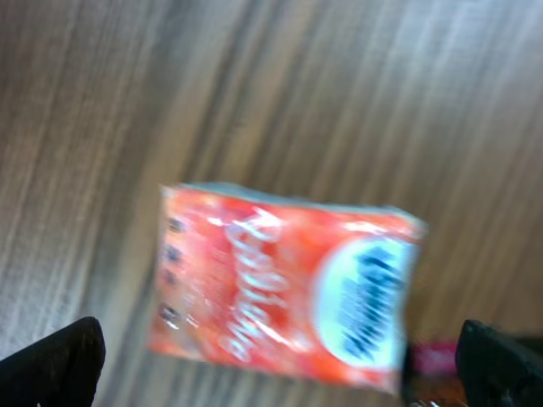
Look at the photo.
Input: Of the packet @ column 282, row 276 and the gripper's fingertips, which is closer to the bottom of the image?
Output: the gripper's fingertips
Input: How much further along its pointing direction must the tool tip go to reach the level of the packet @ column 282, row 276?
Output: 1.1 centimeters
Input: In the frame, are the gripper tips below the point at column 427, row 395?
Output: no
